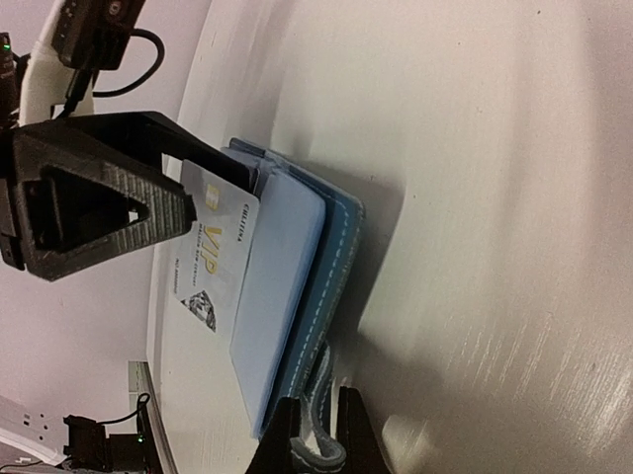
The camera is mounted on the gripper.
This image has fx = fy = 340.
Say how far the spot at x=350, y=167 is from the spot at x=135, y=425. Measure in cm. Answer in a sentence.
As the crow flies, the spot at x=350, y=167 to the spot at x=135, y=425 is 56.8 cm.
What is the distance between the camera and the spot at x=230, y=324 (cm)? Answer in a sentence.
The spot at x=230, y=324 is at a depth of 15.0 cm.
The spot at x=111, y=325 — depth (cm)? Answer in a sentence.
The estimated depth of the spot at x=111, y=325 from the camera is 53.7 cm.
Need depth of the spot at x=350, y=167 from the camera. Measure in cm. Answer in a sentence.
Measured from the camera, the spot at x=350, y=167 is 11.1 cm away.
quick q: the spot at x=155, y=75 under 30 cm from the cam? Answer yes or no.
no
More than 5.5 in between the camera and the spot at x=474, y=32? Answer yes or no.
no
